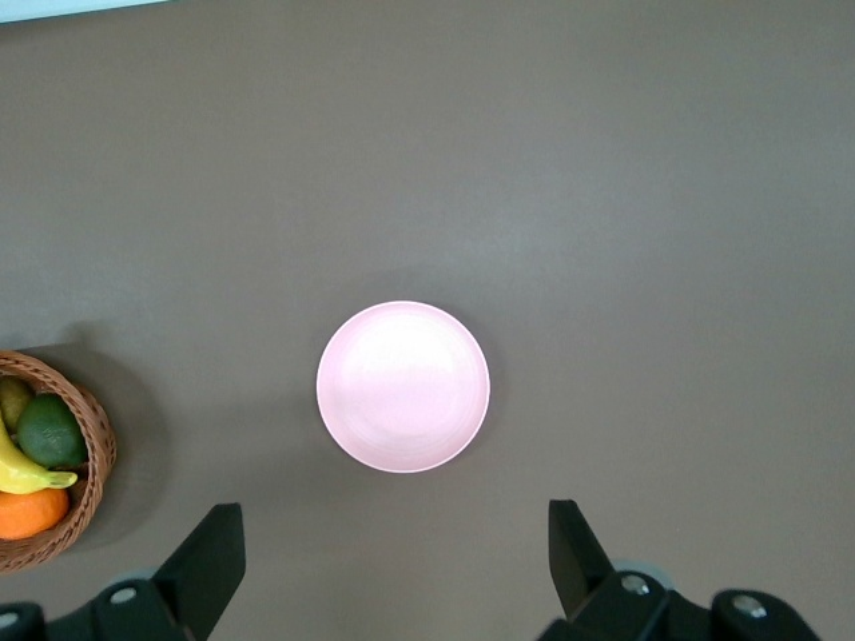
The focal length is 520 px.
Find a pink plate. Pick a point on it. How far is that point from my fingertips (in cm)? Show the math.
Where the fingertips would meet: pixel (396, 510), depth ≈ 16.4 cm
Pink plate: pixel (402, 386), depth ≈ 60.4 cm
Ahead = object depth - fingertip depth = 60.4 - 16.4 = 44.0 cm
Right of the fingertips ≈ -2.2 cm
Down from the fingertips ≈ 1.5 cm
Distance = sqrt(ahead^2 + right^2 + down^2) = sqrt(44.0^2 + (-2.2)^2 + 1.5^2) = 44.1 cm
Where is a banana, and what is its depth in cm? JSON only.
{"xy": [20, 468], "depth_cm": 53.5}
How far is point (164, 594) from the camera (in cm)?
11.1
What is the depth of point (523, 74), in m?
0.599
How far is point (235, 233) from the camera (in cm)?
61.0
